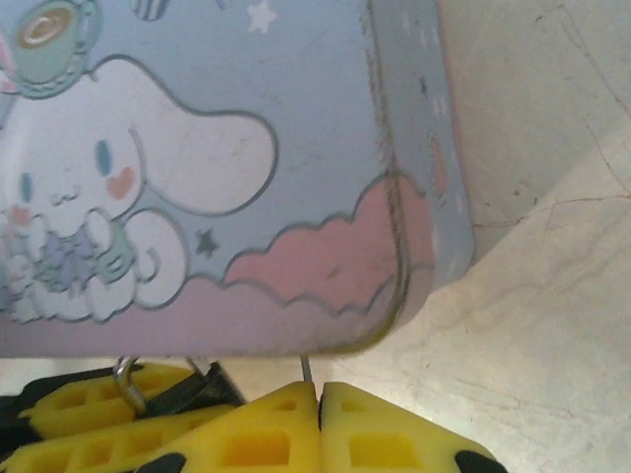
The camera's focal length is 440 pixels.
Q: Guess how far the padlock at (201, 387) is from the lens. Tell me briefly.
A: 144 millimetres or so.
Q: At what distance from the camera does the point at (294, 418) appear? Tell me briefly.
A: 74 millimetres from the camera.
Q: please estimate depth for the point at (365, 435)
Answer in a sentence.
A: It's roughly 70 millimetres from the lens.
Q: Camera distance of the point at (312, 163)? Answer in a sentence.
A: The point at (312, 163) sits about 70 millimetres away.
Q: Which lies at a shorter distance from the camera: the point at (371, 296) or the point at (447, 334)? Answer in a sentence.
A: That would be the point at (371, 296).
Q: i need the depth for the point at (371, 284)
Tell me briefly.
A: Roughly 65 millimetres.
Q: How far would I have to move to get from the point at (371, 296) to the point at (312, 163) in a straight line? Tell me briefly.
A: Estimated: 23 millimetres.
